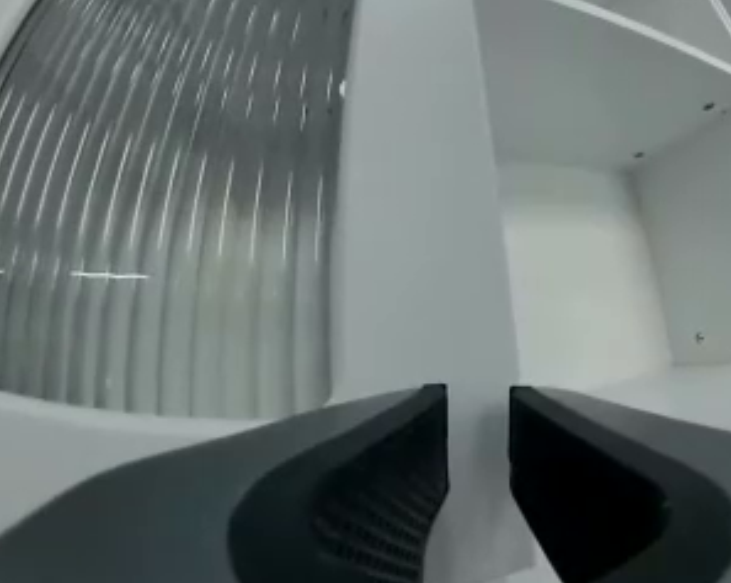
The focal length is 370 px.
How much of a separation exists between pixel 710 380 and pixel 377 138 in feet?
1.308

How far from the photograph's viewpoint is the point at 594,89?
0.280 meters

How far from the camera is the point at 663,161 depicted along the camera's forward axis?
1.246 feet

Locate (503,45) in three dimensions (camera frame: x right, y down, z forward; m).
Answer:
(0.103, -0.199, 0.243)

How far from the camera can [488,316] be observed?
0.397 ft

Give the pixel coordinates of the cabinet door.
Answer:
(151, 183)

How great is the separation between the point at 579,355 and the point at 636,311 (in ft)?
0.374

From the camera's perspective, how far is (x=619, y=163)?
1.360 ft

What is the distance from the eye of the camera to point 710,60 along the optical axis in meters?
0.211

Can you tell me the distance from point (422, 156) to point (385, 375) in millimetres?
78

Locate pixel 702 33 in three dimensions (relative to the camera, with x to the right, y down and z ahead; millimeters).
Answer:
(417, -324, 270)

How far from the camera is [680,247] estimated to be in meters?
0.373

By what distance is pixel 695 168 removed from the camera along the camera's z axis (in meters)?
0.330

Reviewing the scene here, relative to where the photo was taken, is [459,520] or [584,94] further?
[584,94]

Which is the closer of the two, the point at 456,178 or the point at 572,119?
the point at 456,178

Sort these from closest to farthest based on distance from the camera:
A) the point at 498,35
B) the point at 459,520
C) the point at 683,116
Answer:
the point at 459,520 → the point at 498,35 → the point at 683,116

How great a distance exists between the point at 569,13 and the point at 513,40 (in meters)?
0.051

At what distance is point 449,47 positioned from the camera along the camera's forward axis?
13.3 cm
